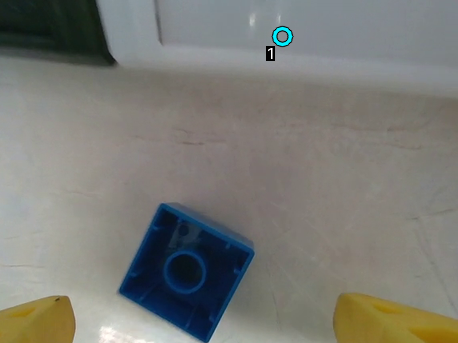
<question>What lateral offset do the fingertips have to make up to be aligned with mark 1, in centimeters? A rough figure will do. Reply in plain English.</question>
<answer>Close to 2 centimeters right.</answer>
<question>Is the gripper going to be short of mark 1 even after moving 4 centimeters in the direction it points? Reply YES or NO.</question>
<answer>NO</answer>
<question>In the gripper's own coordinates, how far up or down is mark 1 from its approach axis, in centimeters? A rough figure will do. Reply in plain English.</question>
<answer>7 centimeters up in the tool frame.</answer>
